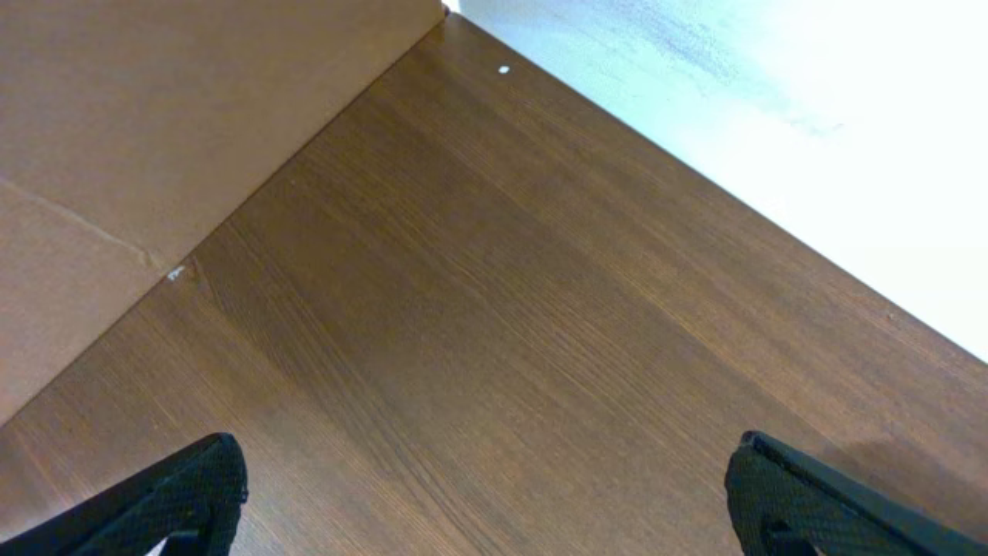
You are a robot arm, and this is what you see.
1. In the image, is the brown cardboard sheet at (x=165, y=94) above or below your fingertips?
above
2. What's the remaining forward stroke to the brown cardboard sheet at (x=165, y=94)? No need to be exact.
34 centimeters
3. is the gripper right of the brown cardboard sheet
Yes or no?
yes
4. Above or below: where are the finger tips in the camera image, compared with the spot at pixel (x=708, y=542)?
above
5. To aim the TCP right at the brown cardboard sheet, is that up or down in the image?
up
